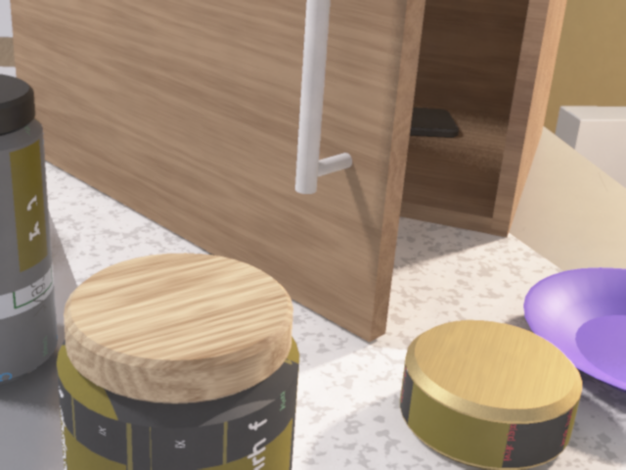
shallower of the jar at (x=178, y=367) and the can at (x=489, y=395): The jar.
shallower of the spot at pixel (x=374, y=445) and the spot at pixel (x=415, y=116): The spot at pixel (x=374, y=445).
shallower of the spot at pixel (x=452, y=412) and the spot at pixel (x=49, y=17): The spot at pixel (x=452, y=412).
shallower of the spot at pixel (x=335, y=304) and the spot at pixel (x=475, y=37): The spot at pixel (x=335, y=304).
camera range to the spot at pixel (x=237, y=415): 0.26 m.
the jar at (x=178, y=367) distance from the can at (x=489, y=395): 0.19 m.
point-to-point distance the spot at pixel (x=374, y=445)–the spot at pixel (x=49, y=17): 0.42 m.
